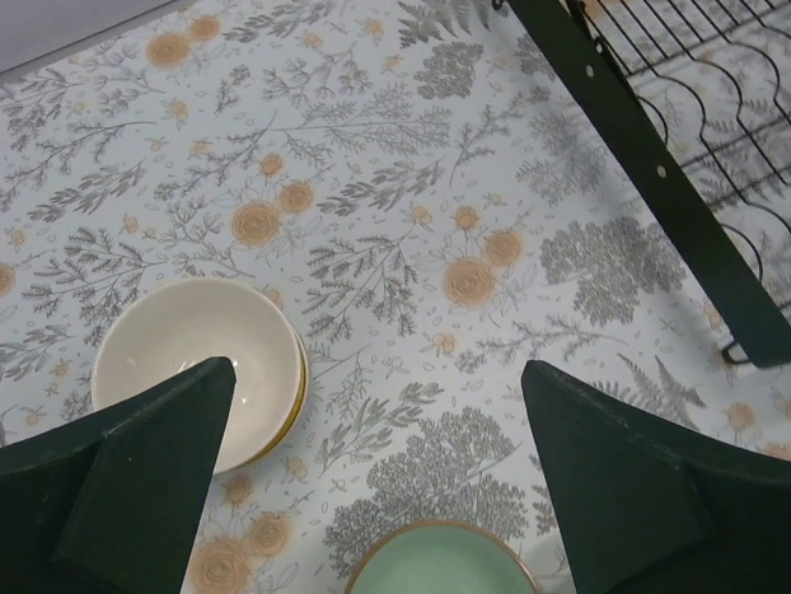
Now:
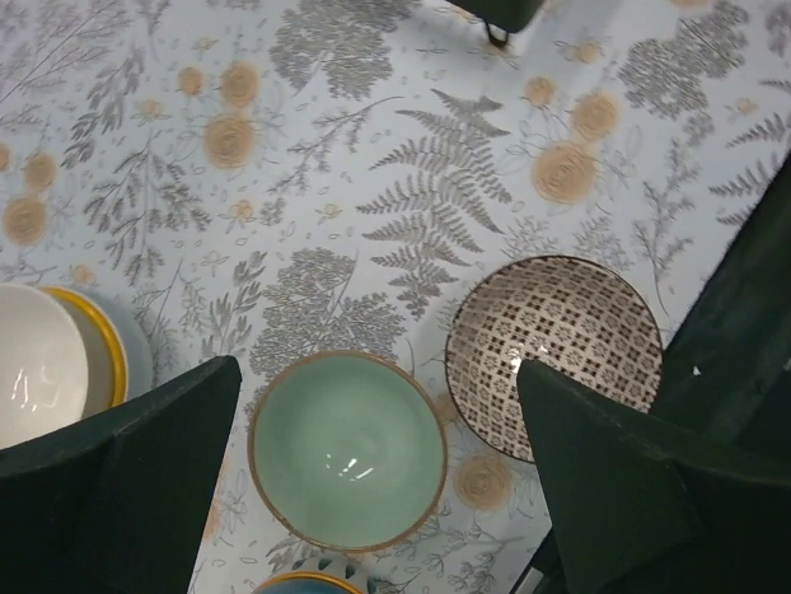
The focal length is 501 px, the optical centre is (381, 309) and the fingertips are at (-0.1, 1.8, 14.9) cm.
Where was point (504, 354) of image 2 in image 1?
out of view
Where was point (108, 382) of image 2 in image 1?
[288, 413]
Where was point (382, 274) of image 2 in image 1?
[531, 474]
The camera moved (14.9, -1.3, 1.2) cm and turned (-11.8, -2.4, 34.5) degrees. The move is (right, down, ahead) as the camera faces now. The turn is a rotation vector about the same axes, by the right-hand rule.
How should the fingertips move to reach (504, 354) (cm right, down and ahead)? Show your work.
Match in image 1: out of view, so can't triangulate
Depth by eye ≈ 32.8 cm
Right of the camera = (x - centre x) * depth / focal length = (504 - 381) * 32.8 / 501 = 8.1 cm
Down from the camera = (y - centre y) * depth / focal length = (354 - 309) * 32.8 / 501 = 2.9 cm
From the fingertips = (right, down, depth) - fingertips = (8.1, 2.9, 32.8) - (-0.1, 1.8, 14.9) = (8.2, 1.1, 17.9) cm
If I closed now, would that point be between the fingertips? no
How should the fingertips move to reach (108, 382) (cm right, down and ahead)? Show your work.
Match in image 1: (288, 413)
Lens distortion: small
Corrected for the turn = (288, 413) rotated by (11.8, 2.4, -34.5) degrees = (354, 341)
Shift in x = 354 - 108 = 246 px
Pixels from centre = 354 - 381 = -27 px
Depth = (focal length * move right - pixels from centre * move ahead) / shift = (501 * 14.9 - (-27) * 1.2) / 246 = (7464.9 - (-32.4)) / 246 = 7497.3 / 246 = 30.5 cm
Right of the camera ≈ -16.9 cm
Down from the camera ≈ 4.4 cm
From the fingertips = (right, down, depth) - fingertips = (-16.9, 4.4, 30.5) - (-0.1, 1.8, 14.9) = (-16.8, 2.6, 15.6) cm
If I closed now, would that point be between the fingertips? no
